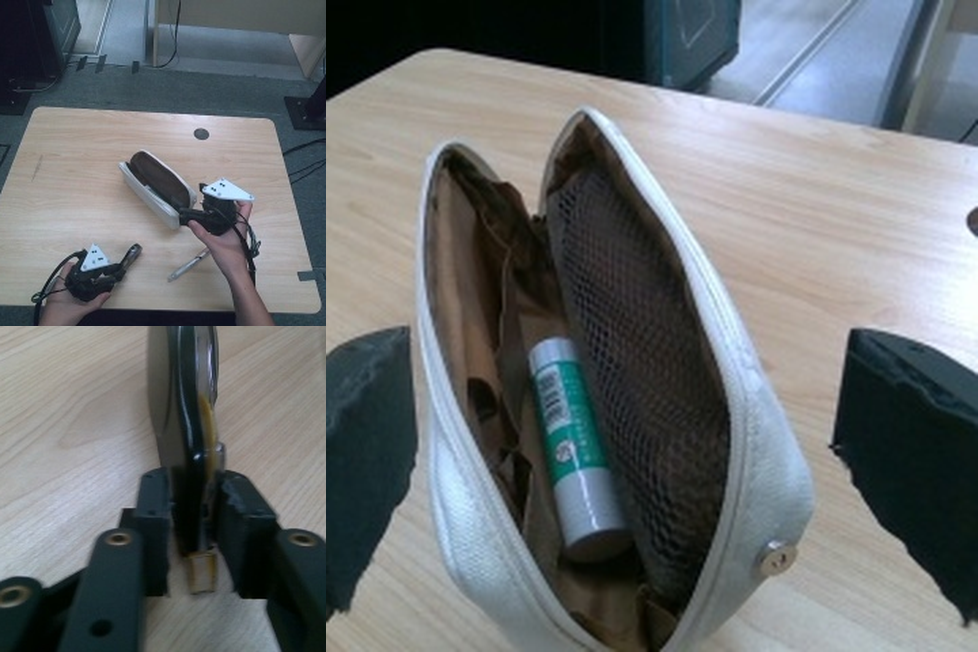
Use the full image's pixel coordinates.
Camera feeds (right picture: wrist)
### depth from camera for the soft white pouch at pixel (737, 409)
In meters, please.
The soft white pouch at pixel (737, 409) sits about 0.143 meters away.

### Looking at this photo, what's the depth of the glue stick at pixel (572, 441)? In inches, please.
The glue stick at pixel (572, 441) sits about 9.1 inches away.

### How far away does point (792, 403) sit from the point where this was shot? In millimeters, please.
Roughly 275 millimeters from the viewpoint.

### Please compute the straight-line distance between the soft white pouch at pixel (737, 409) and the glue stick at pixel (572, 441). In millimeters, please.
Around 105 millimeters.

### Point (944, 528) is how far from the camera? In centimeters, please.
About 7.8 centimeters.

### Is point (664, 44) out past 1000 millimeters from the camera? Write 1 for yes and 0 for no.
1

